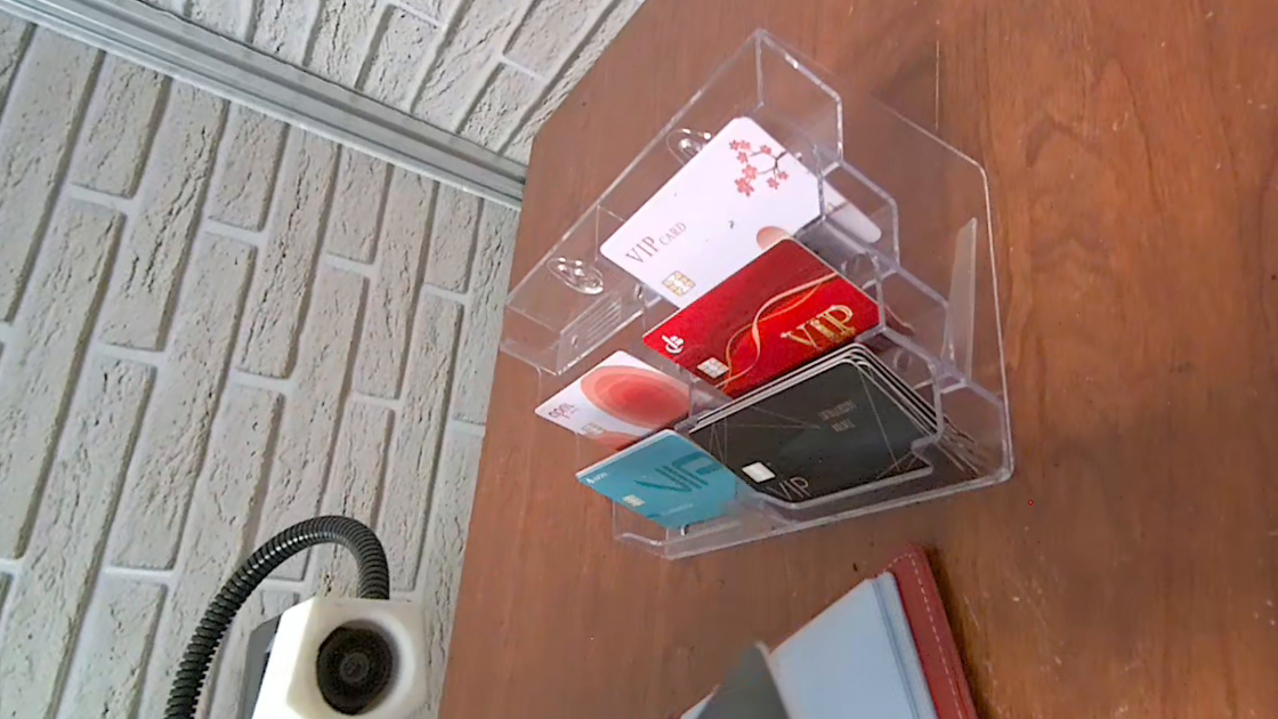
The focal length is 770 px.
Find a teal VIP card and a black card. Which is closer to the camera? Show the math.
Teal VIP card: pixel (660, 476), depth ~ 32.8 cm
Black card: pixel (819, 434), depth ~ 24.9 cm
Comparison: 24.9 < 32.8
Answer: black card
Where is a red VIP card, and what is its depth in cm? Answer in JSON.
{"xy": [782, 314], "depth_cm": 24.8}
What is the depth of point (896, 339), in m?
0.217
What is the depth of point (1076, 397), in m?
0.219
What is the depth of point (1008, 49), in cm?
27.1
